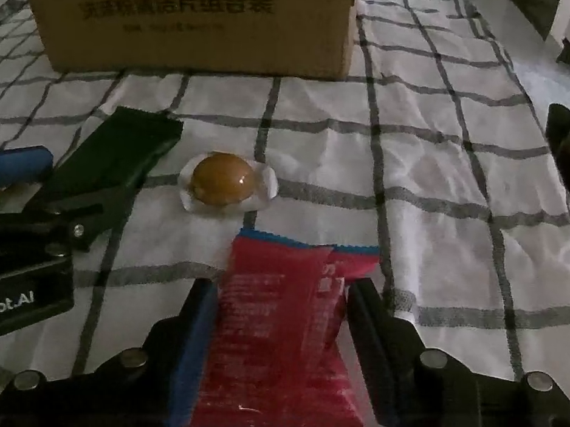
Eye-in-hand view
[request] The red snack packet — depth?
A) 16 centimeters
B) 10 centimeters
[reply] B
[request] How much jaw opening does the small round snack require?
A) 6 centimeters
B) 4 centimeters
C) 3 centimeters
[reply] C
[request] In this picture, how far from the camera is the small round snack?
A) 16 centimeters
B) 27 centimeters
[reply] A
